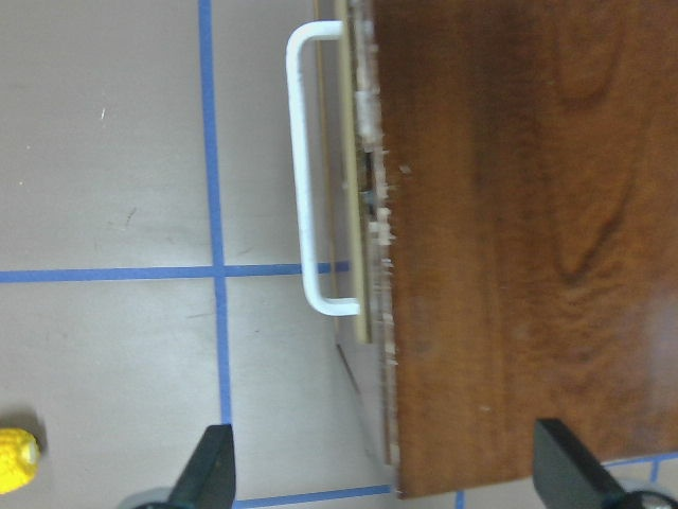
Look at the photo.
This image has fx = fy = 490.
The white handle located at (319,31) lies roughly twenty centimetres from the fingertips.
